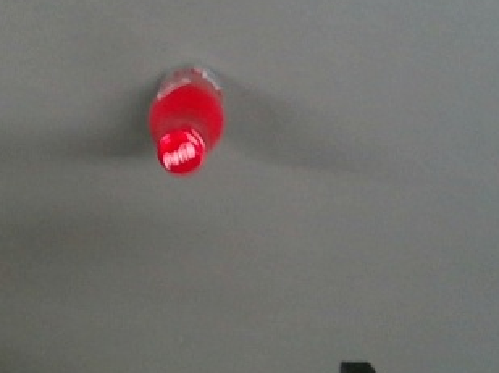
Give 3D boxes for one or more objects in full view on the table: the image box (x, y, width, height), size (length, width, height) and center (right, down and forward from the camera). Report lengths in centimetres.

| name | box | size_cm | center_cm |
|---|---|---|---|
| red bottle | [149, 68, 75, 106] | [4.9, 4.5, 15.3] | [-4.3, -5.7, 44.1] |

